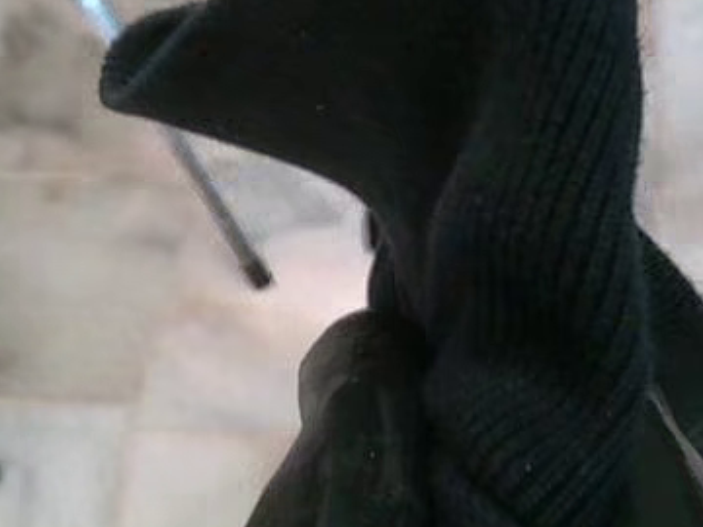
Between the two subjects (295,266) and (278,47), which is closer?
(278,47)

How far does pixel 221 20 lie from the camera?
0.077 metres

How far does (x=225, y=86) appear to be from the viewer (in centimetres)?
8.2

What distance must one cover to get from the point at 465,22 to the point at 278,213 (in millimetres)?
893

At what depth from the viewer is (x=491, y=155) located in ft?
0.197

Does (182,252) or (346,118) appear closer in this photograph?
(346,118)

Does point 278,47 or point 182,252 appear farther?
point 182,252

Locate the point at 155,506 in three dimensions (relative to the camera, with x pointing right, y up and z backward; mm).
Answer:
(-197, -246, -802)

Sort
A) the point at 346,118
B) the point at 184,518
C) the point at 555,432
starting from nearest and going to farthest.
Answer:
the point at 555,432
the point at 346,118
the point at 184,518

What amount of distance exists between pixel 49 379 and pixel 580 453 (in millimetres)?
910

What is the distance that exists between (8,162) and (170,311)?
34.7 centimetres

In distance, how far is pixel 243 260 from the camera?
888 mm

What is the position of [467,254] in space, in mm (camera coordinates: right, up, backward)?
(9, 1, -62)

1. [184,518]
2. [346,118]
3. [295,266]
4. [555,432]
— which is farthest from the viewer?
[295,266]

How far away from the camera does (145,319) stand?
90.7cm

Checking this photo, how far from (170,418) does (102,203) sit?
30.9cm

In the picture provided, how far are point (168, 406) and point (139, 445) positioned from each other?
0.161 feet

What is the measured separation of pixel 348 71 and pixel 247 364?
0.803 metres

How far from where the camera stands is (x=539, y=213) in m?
0.057

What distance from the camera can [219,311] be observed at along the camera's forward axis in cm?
89.8

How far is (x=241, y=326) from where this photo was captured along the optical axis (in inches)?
34.81

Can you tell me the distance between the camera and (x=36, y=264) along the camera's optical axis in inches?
38.14

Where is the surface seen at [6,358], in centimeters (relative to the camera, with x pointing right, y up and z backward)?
(-38.8, -10.8, -91.0)
